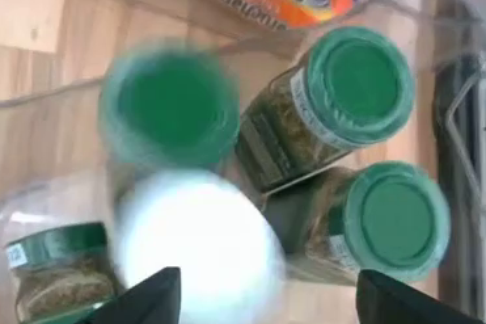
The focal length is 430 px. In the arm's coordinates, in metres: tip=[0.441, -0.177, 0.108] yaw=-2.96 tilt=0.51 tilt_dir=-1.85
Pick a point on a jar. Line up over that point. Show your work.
Jar: at (334, 105)
Going straight down, the gripper lands at: (191, 263)
Offset right in the image ≈ 0.046 m
Offset up in the image ≈ 0.070 m
Image right, in the arm's axes = (cos(yaw), sin(yaw)) = (cos(-2.96), sin(-2.96)) = (-0.984, -0.181)
Image up, in the arm's axes = (-sin(yaw), cos(yaw)) = (0.181, -0.984)
Move = offset right · image right + offset up · image up = 0.046 · (-0.984, -0.181) + 0.070 · (0.181, -0.984) = (-0.033, -0.077) m
New position = tip + move = (0.441, -0.177) + (-0.033, -0.077) = (0.408, -0.254) m
Distance to move = √((-0.033)² + (-0.077)²) = 0.084 m
Lined up to begin with (within 0.02 m)? 0.084 ≥ 0.02, so no
